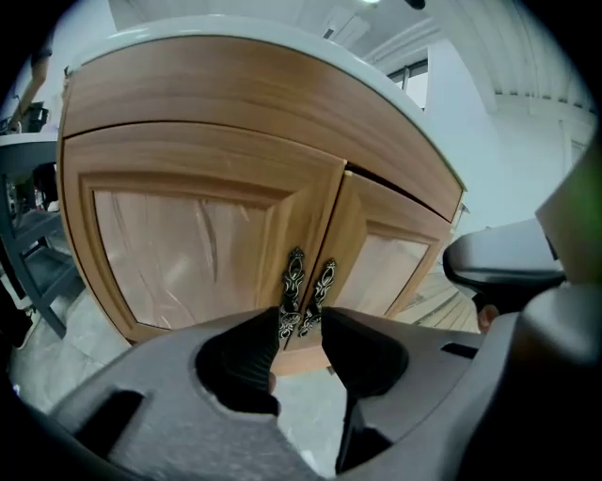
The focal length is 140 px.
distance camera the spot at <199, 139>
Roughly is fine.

Approx. 7 centimeters.

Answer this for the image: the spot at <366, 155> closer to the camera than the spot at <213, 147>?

Nope.

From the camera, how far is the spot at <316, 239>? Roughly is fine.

Approx. 12 centimeters.

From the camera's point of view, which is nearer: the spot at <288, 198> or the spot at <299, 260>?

The spot at <288, 198>.

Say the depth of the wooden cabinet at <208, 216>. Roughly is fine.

Approx. 9 centimeters.

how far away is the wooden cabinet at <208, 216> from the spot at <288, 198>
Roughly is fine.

Approx. 6 centimeters.

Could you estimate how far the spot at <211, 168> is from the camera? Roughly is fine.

Approx. 9 centimeters.

